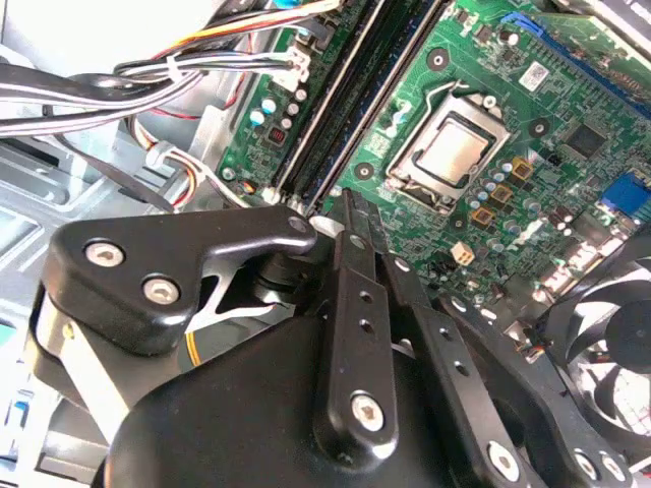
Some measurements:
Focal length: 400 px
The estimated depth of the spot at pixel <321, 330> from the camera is 3.5 inches.
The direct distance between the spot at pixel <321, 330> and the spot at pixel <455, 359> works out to 1.2 inches.
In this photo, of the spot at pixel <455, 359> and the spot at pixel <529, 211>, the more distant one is the spot at pixel <529, 211>.
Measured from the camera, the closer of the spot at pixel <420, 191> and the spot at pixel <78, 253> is the spot at pixel <78, 253>.
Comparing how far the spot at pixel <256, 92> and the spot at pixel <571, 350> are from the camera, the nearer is the spot at pixel <256, 92>.
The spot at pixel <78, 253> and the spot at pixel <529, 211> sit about 9.5 inches from each other.
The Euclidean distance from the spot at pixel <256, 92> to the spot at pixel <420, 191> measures 4.2 inches.
